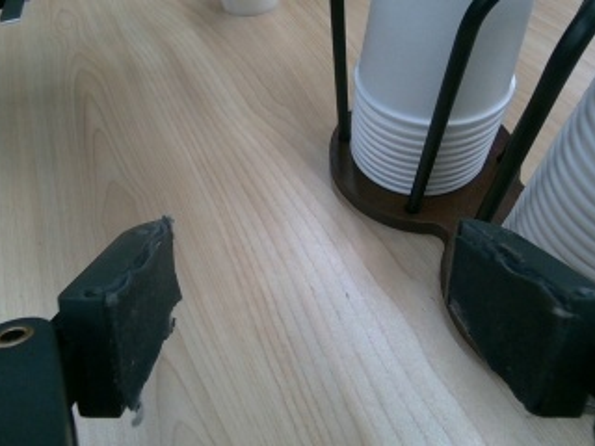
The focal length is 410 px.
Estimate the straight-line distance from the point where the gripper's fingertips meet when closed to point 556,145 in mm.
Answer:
96

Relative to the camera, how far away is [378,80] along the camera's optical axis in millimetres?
184

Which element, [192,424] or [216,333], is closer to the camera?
[192,424]

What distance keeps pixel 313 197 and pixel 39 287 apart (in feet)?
0.530

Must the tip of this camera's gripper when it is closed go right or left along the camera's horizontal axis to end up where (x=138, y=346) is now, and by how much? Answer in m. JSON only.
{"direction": "left", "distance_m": 0.034}

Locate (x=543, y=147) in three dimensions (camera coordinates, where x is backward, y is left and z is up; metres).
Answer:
(-0.252, -0.150, 0.046)

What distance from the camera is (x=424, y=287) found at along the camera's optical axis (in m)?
0.203

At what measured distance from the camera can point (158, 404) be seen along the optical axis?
177mm

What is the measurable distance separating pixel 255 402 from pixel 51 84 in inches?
12.27

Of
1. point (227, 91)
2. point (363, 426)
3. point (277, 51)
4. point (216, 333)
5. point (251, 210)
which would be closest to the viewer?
point (363, 426)

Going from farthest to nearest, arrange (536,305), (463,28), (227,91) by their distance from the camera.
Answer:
(227,91)
(463,28)
(536,305)

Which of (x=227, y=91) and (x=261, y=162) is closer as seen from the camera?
(x=261, y=162)

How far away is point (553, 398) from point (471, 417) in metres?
0.112

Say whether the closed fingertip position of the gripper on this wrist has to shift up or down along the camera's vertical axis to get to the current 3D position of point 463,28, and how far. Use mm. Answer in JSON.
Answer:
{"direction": "up", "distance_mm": 69}

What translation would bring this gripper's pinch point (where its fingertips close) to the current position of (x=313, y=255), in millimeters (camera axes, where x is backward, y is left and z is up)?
(-104, -4, -11)

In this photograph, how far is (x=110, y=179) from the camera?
260 millimetres

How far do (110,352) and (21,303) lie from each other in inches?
7.38

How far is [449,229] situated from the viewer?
0.686ft

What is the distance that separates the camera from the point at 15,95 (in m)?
0.324

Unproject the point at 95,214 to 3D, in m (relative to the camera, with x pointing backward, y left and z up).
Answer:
(-0.244, 0.125, 0.005)

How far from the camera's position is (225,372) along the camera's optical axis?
184 mm

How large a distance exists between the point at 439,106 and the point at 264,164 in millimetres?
126

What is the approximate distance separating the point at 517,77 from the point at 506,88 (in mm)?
136

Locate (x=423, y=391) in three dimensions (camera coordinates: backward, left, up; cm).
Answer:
(-17.5, -5.3, -7.2)

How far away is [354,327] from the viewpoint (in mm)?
193

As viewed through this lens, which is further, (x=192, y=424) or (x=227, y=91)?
(x=227, y=91)

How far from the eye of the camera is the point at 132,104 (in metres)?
0.304
